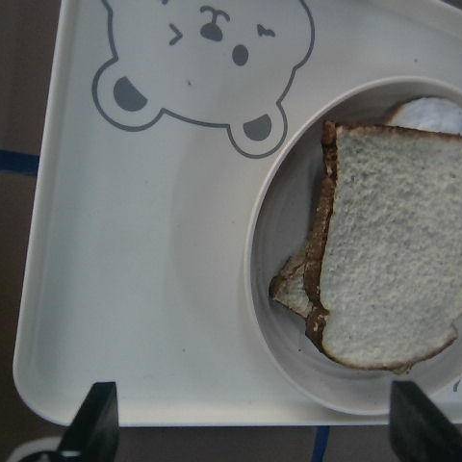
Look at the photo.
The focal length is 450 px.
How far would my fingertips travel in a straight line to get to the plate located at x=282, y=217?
11.3 cm
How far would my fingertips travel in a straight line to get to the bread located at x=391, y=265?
11.9 cm
